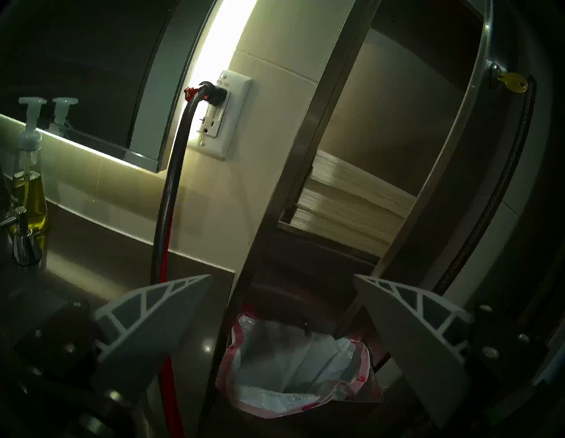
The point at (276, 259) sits 46.4 cm from the camera.
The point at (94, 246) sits 29.2 cm from the camera.
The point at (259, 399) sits 34.5 cm from the camera.
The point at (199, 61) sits 25.7 cm from the camera.
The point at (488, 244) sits 39.7 cm from the camera.
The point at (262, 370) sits 54.2 cm from the camera.
